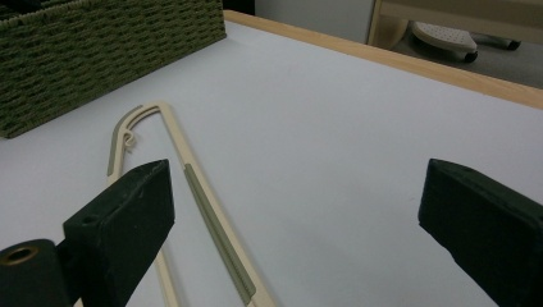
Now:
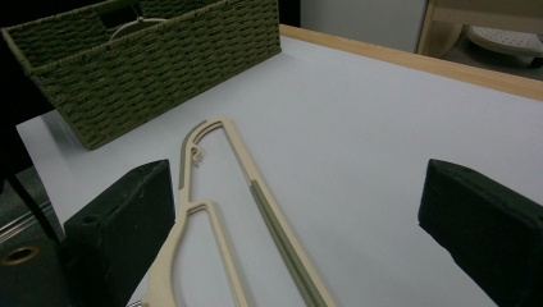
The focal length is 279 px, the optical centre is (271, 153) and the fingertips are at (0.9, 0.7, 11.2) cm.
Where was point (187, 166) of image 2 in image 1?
[118, 152]
